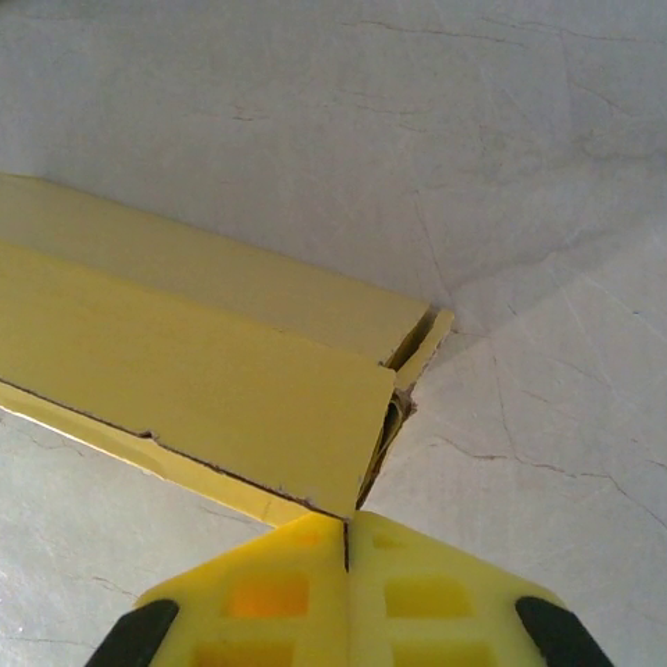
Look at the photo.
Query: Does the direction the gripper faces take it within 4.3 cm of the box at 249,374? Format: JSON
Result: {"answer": true}
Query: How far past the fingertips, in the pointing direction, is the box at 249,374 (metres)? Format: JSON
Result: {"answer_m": 0.027}
